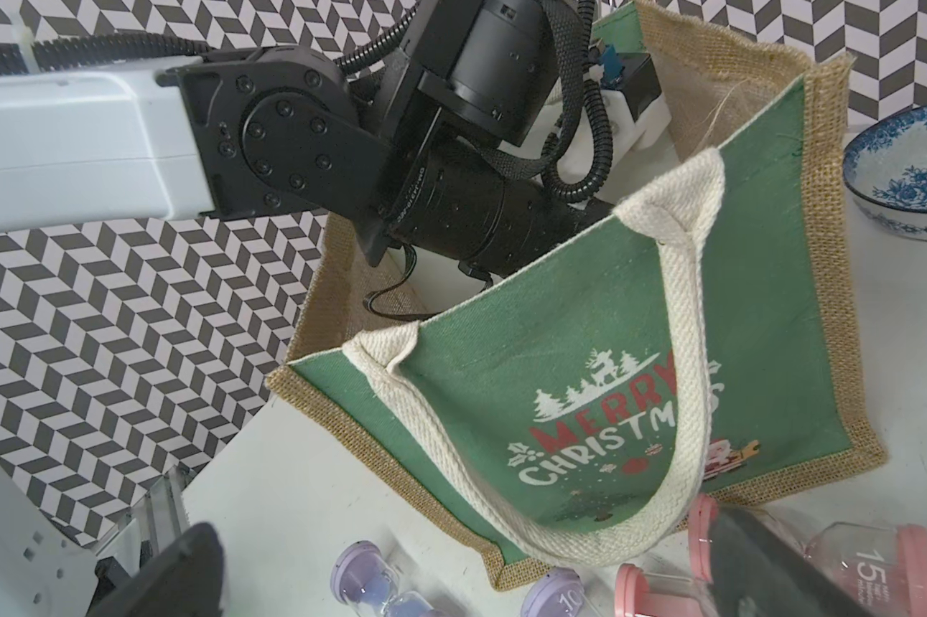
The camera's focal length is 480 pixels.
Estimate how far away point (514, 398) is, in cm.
21.6
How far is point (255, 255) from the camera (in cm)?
68.4
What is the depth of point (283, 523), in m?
0.484
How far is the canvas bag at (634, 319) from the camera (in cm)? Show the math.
Physical span: about 25.1 cm
Opposite edges: (399, 493), (840, 168)
Span in the image = sqrt((840 - 399)^2 + (493 - 168)^2) = 548 px
Depth = focal length * physical span / span in the image = 480 * 25.1 / 548 = 22.0 cm
